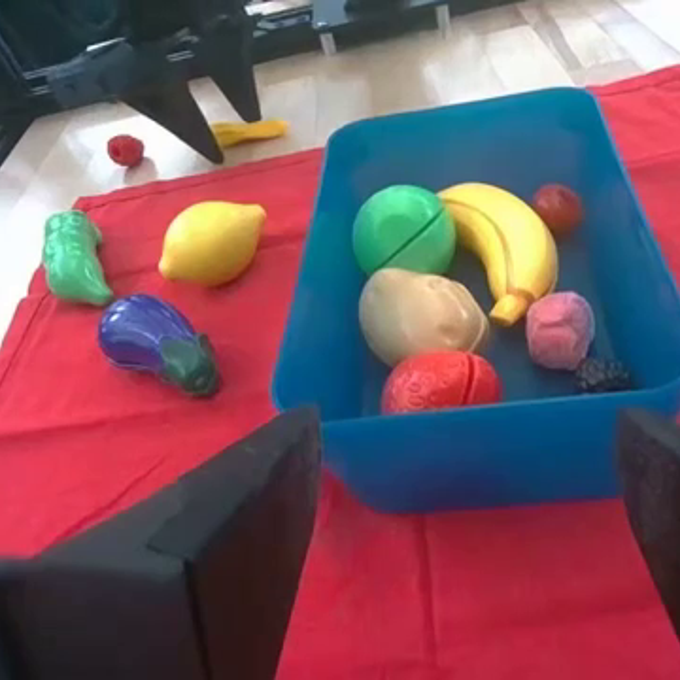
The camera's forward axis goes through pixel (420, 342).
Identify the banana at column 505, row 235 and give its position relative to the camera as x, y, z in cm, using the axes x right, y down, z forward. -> [3.9, -4.6, 27.5]
